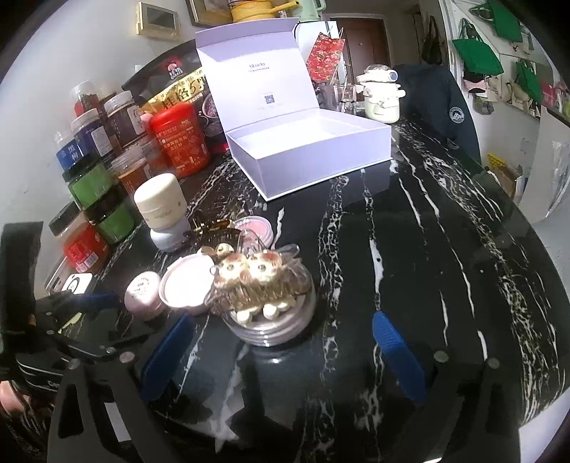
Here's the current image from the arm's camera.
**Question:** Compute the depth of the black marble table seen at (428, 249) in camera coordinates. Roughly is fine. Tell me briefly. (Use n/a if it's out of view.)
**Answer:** The black marble table seen at (428, 249) sits about 17 cm away.

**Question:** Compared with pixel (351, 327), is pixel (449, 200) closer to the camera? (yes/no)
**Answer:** no

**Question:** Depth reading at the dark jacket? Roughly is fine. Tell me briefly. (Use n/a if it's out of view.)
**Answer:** Its depth is about 41 cm.

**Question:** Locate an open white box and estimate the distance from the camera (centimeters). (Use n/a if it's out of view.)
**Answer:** (306, 150), 24 cm

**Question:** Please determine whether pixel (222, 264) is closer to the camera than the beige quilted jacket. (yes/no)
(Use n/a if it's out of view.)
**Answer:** n/a

